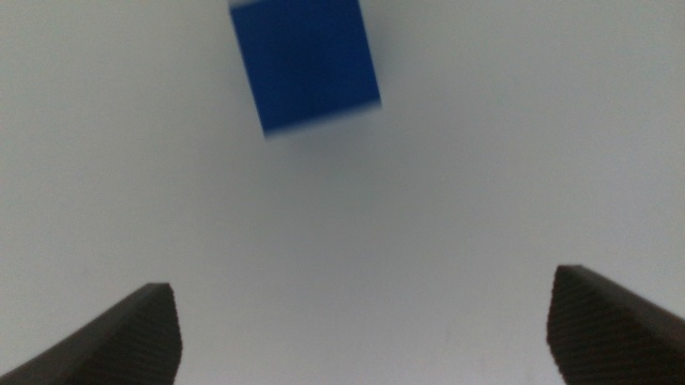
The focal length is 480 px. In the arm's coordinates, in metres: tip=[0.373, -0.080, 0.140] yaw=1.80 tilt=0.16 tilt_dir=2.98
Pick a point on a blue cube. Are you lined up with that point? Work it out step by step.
Blue cube: pixel (305, 64)
Where the gripper would land: (334, 197)
Gap right in the image ≈ -0.010 m
Gap up in the image ≈ 0.065 m
Image right, in the arm's axes = (cos(yaw), sin(yaw)) = (cos(1.80), sin(1.80)) = (-0.227, 0.974)
Image up, in the arm's axes = (-sin(yaw), cos(yaw)) = (-0.974, -0.227)
Move = gap right × image right + gap up × image up = -0.010 × (-0.227, 0.974) + 0.065 × (-0.974, -0.227) = (-0.061, -0.024) m
Target = tip + move = (0.373, -0.080) + (-0.061, -0.024) = (0.312, -0.104) m
Length of the move = √((-0.061)² + (-0.024)²) = 0.066 m
Lined up (within 0.02 m)? 0.066 ≥ 0.02, so no
